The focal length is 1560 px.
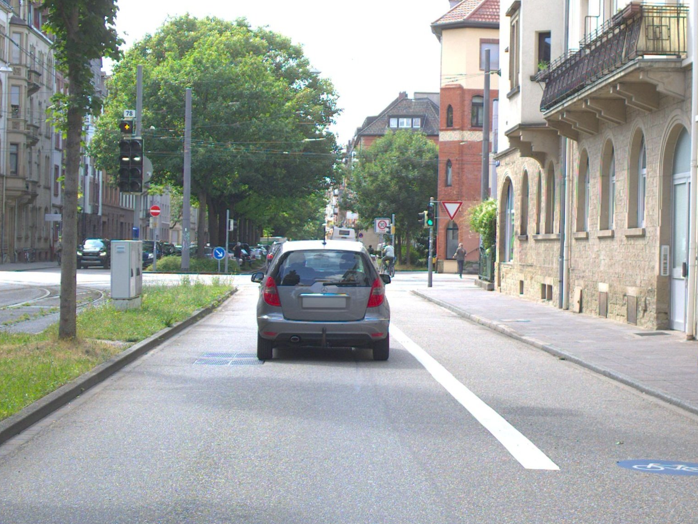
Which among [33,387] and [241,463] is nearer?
[241,463]

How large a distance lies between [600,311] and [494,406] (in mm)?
20425

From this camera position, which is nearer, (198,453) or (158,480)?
(158,480)

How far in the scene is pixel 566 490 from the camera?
968 cm

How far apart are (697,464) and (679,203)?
17.0 metres

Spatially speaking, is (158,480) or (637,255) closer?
(158,480)

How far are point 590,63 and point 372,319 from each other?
14.1m

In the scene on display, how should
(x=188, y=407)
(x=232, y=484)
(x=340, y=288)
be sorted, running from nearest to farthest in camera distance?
(x=232, y=484), (x=188, y=407), (x=340, y=288)

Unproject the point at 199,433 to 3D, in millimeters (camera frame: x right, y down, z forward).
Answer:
(-1179, 1340, 12329)

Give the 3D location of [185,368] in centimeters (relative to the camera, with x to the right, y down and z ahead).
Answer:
(-197, 127, 1884)

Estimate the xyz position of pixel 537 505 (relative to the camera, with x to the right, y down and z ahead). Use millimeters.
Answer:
(1094, 1409, 9108)

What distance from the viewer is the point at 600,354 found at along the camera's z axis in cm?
2260

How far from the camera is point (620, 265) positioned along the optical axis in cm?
3279

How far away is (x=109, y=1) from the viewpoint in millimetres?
20418

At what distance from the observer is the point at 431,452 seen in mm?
11204

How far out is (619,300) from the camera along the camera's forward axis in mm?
32604

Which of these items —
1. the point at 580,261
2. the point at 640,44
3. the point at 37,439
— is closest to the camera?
the point at 37,439

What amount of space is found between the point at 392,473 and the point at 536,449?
6.28 ft

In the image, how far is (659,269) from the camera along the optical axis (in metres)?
29.0

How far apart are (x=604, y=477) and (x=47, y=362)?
862 centimetres

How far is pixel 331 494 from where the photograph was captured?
9.25 metres

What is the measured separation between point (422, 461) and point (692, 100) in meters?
17.2

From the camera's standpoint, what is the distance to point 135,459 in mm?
10744
